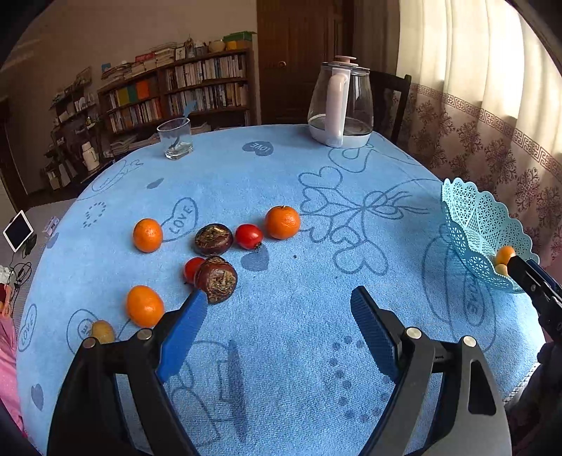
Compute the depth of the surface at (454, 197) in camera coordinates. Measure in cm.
About 25.5 cm from the camera.
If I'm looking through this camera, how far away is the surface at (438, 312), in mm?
The camera is 164 mm from the surface at (438, 312).
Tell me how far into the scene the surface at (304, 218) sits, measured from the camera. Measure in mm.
Roughly 267 mm.
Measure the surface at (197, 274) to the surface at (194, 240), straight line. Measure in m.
Best guess: 0.060 m.
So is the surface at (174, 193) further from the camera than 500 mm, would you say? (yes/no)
no
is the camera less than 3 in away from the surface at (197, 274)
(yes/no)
no
